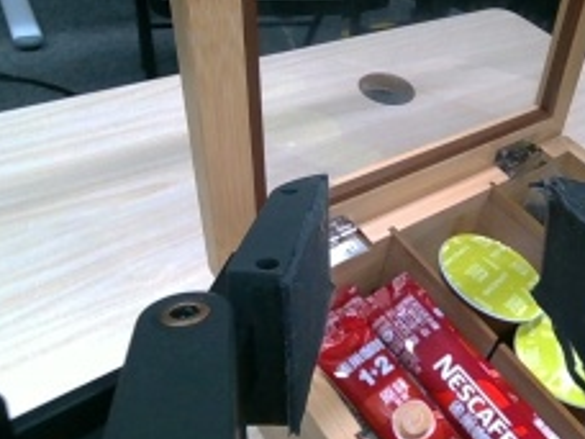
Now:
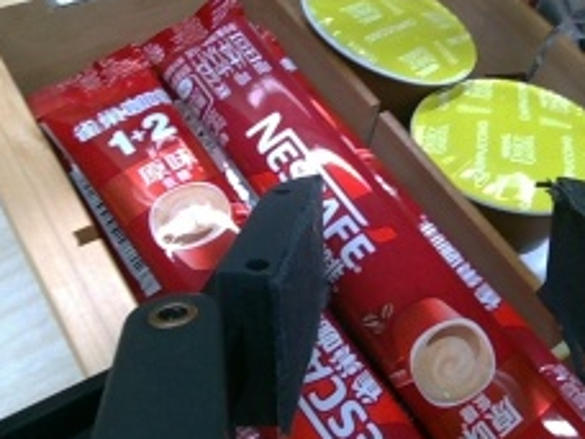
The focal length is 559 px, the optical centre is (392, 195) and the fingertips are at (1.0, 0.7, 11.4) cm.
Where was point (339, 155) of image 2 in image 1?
[482, 376]
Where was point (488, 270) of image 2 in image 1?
out of view
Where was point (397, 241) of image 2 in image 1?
[528, 434]
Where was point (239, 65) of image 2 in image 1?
[422, 323]
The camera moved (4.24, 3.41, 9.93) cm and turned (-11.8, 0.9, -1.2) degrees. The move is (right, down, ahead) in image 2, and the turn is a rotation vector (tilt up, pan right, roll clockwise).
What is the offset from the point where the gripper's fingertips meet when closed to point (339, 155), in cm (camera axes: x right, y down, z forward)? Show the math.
Same point in image 1: (482, 376)
Lens distortion: small
Corrected for the turn = (482, 376) rotated by (11.8, -0.9, 1.2) degrees = (467, 257)
Parallax in x = 467 - 339 = 128 px
Pixels from centre = 467 - 392 = 75 px
Depth = (focal length · move right - pixels from centre · move ahead) / parallax = (559 · 4.24 - 75 · 9.93) / 128 = (2370.16 - 744.75) / 128 = 1625.41 / 128 = 12.7 cm
Right of the camera = (x - centre x) · depth / focal length = (339 - 392) · 12.7 / 559 = -1.2 cm
Down from the camera = (y - centre y) · depth / focal length = (155 - 195) · 12.7 / 559 = -0.9 cm
From the fingertips = (right, down, depth) - fingertips = (-1.2, -0.9, 12.7) - (1.0, 0.7, 11.4) = (-2.2, -1.6, 1.3) cm
Would closing now pinch that exact spot? no
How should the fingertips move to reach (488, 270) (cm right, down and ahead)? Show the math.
Same point in image 1: out of view, so can't triangulate
Estimated depth ≈ 12.2 cm
Right of the camera = (x - centre x) · depth / focal length = (488 - 392) · 12.2 / 559 = 2.1 cm
Down from the camera = (y - centre y) · depth / focal length = (270 - 195) · 12.2 / 559 = 1.6 cm
From the fingertips = (right, down, depth) - fingertips = (2.1, 1.6, 12.2) - (1.0, 0.7, 11.4) = (1.1, 0.9, 0.8) cm
Would closing now pinch that exact spot? maybe
